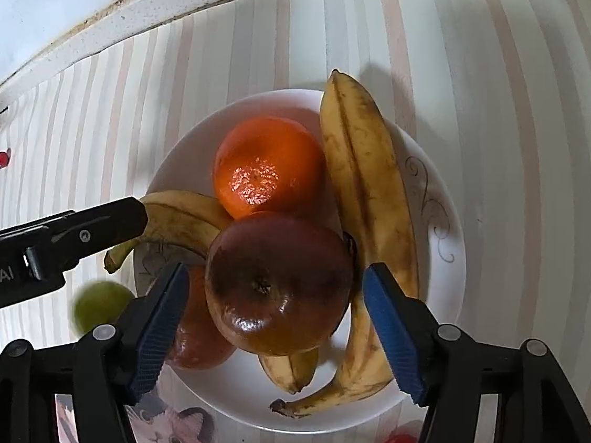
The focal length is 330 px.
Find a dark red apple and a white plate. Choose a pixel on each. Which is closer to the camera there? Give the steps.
Dark red apple: pixel (280, 282), depth ≈ 10.7 cm
White plate: pixel (445, 216), depth ≈ 14.3 cm
Depths: 10.7 < 14.3
Closer: dark red apple
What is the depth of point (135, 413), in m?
0.234
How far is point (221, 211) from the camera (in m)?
0.181
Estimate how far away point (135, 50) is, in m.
0.289
